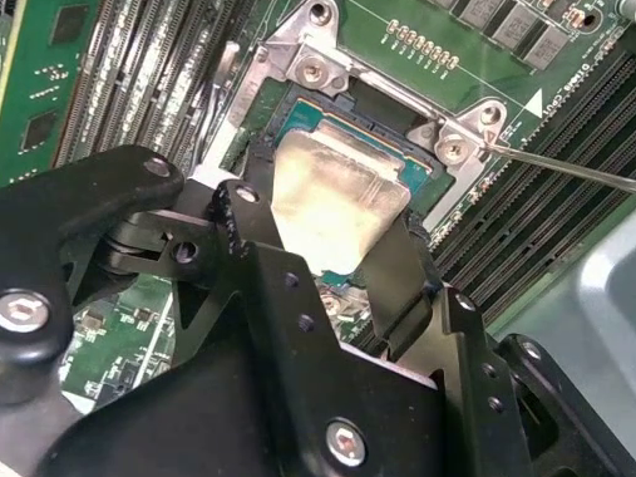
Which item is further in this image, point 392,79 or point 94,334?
point 94,334

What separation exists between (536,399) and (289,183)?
82mm

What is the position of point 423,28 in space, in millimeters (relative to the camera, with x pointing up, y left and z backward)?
(54, -27, -128)

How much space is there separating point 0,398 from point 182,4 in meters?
0.10

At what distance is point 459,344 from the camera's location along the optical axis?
0.331ft

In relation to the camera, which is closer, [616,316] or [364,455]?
[364,455]

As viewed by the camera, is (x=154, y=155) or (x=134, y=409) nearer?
(x=134, y=409)

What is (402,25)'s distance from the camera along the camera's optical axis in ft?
0.42

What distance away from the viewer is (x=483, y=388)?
0.295ft

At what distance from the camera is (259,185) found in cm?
12.4

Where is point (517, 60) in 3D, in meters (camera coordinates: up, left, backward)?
(0.047, -0.053, -0.134)

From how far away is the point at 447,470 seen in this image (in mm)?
75

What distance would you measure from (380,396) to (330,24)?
3.61 inches

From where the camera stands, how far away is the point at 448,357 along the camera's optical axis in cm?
10.0

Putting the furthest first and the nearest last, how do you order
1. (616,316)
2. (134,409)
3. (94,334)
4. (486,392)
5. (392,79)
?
(94,334)
(616,316)
(392,79)
(486,392)
(134,409)

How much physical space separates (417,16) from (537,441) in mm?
102

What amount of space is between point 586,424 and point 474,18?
0.313 feet

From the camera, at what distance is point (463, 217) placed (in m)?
0.16

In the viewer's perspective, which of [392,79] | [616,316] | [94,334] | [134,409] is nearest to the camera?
[134,409]

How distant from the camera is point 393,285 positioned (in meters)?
0.14

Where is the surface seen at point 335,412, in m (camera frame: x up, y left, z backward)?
(-0.023, -0.002, -0.066)

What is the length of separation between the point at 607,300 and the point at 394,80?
0.10 metres

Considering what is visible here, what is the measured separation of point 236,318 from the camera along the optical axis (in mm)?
90
